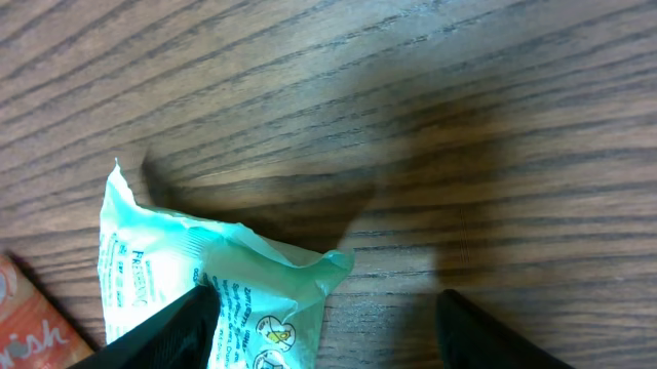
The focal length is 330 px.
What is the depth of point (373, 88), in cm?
9.5
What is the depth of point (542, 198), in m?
0.092
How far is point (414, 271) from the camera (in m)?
0.106
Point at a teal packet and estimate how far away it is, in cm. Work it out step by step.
Position in the image: (169, 251)
Opposite edges: (99, 248), (319, 332)
Size in pixels = sqrt((319 - 99)^2 + (332 - 248)^2) = 235 px
Real size ≈ 7.5 cm
Depth = focal length * real size / size in pixels = 330 * 7.5 / 235 = 10.5 cm
